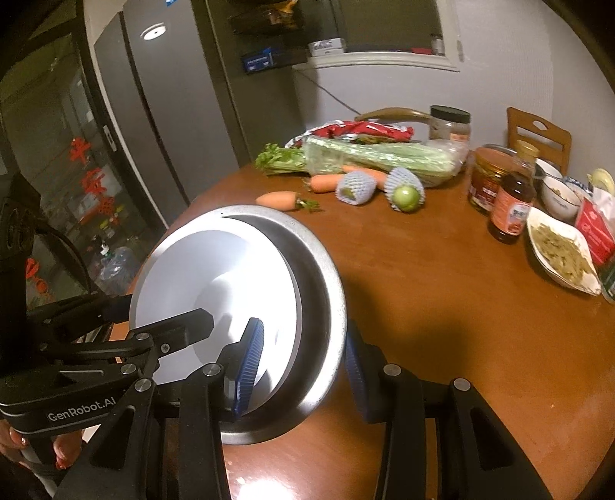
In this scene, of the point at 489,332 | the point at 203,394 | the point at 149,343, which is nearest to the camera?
the point at 203,394

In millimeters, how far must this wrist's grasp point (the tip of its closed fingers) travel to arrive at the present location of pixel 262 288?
35

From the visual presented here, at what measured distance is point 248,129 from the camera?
0.884 m

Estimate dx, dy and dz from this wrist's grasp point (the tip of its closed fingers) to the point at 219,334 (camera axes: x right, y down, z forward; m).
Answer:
(-0.057, 0.011, 0.018)

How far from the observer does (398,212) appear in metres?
0.348

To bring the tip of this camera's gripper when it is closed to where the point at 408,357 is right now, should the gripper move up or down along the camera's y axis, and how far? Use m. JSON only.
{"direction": "down", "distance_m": 0.053}

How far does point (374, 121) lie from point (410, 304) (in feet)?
3.920

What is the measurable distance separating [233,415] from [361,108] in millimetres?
1440

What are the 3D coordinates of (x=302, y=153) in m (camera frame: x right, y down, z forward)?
(-0.003, -0.216, 0.432)

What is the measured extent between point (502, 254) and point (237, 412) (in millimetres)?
366

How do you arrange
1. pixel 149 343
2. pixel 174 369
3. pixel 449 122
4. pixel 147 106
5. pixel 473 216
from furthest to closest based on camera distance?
1. pixel 147 106
2. pixel 449 122
3. pixel 473 216
4. pixel 174 369
5. pixel 149 343

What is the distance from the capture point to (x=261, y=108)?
91.4cm

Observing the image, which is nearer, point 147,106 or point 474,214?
point 474,214

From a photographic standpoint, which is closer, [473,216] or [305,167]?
[473,216]

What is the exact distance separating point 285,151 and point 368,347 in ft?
1.463

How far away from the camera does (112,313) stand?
12.7 cm

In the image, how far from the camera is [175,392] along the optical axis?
66 mm

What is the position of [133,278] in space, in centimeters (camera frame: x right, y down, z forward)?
(-106.7, 9.5, 120.4)

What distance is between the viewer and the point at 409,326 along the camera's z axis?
22.0 centimetres

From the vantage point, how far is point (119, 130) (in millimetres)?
970

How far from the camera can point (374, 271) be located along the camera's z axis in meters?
0.278

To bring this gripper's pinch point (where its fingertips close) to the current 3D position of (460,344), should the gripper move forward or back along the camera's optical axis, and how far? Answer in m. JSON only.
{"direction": "forward", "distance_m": 0.062}

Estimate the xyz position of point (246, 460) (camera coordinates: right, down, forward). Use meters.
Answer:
(-0.051, 0.176, 0.153)

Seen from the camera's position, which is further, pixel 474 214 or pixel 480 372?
pixel 474 214

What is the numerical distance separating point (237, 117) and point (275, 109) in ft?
1.013

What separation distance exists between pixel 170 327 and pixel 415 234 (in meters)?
0.314

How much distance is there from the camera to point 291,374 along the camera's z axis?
10.1 centimetres
